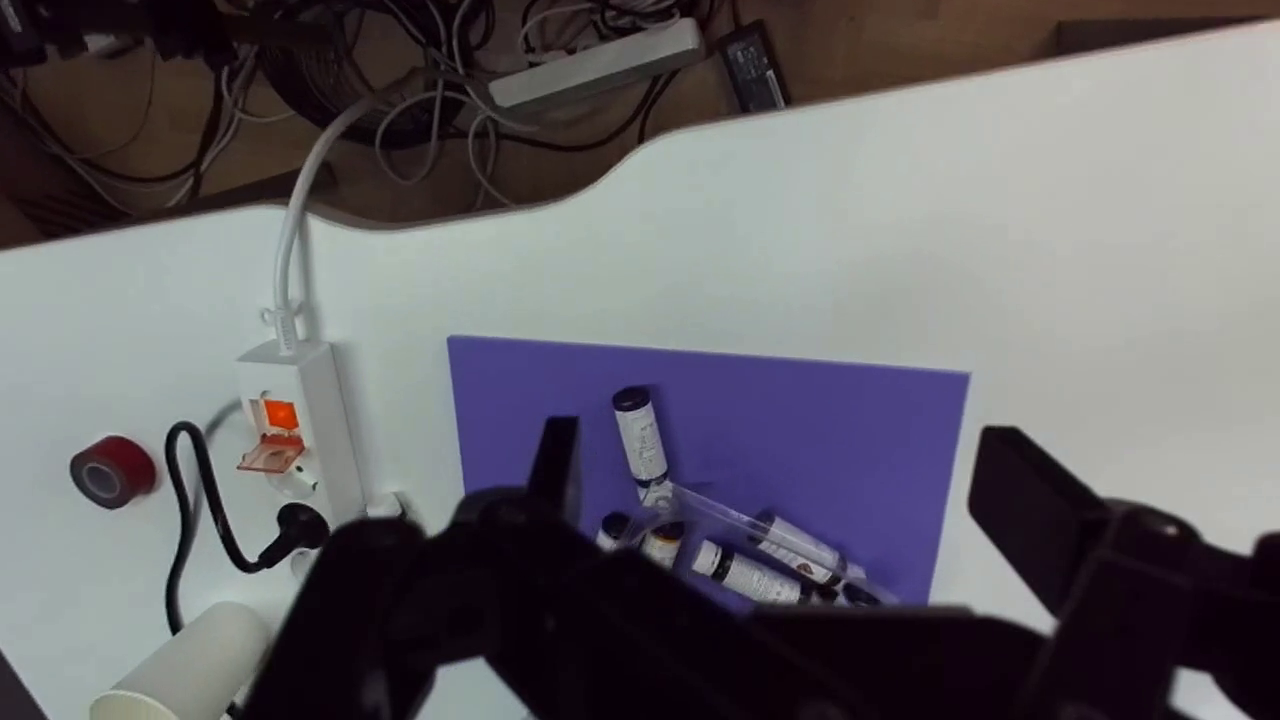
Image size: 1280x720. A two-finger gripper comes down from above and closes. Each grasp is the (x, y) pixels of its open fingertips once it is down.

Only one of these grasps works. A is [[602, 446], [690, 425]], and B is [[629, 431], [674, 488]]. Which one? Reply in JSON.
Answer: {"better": "A", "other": "too_narrow"}

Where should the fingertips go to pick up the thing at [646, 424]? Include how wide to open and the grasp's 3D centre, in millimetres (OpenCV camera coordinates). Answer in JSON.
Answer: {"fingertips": [[618, 456], [681, 447]], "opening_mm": 43, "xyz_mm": [3, 58, 482]}

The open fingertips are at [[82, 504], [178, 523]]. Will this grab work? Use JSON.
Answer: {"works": false, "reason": "misses"}

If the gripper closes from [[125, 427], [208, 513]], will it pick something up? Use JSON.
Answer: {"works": false, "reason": "slips"}

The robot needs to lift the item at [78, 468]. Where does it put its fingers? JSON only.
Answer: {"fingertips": [[87, 431], [153, 502]]}

